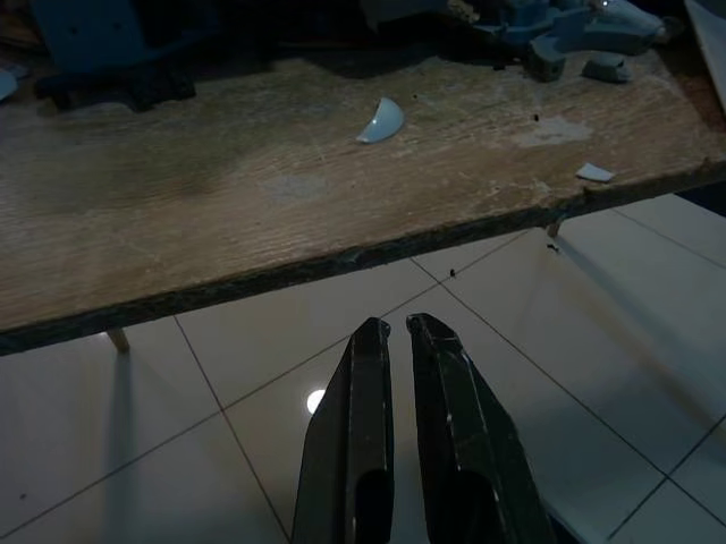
[INFO] small white shard pixel: (381, 119)
[INFO] the spot at (236, 499) depth from viewpoint: 76.9 centimetres
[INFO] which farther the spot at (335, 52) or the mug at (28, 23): not in view
